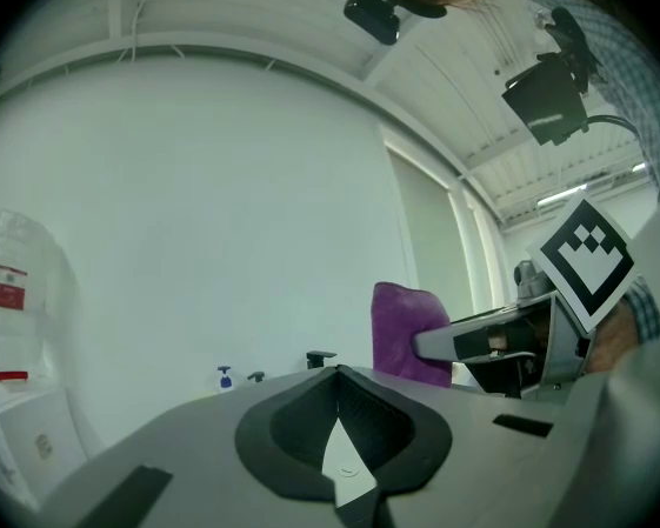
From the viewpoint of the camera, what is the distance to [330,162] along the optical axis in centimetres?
82.9

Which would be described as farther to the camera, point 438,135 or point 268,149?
point 438,135

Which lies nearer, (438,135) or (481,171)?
(438,135)

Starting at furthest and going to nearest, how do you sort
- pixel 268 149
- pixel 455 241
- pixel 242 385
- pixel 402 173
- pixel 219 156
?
pixel 455 241 > pixel 402 173 > pixel 268 149 > pixel 219 156 > pixel 242 385

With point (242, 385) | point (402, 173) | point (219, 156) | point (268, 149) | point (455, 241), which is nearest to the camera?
point (242, 385)

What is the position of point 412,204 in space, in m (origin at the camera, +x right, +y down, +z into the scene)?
(0.637, -0.472, 1.286)

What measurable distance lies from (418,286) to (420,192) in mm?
940

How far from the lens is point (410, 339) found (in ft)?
0.523

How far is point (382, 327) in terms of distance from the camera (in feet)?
0.563

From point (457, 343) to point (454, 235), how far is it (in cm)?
188.2

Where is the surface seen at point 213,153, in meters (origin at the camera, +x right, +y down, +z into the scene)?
(-0.462, -0.451, 0.579)

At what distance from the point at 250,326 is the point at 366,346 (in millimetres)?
474

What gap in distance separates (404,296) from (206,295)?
55.2 centimetres

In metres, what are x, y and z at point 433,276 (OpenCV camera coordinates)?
(0.769, 0.089, 1.211)

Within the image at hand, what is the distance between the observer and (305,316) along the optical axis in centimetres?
60.8

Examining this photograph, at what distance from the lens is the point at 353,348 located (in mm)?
667

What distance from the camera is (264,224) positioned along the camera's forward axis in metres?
0.615

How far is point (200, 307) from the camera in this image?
0.461m

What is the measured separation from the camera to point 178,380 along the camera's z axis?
1.199 ft

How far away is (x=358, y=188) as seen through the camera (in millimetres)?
876

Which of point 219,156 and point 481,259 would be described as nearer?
point 219,156

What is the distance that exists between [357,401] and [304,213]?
0.690 metres

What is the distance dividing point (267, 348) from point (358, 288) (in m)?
0.426
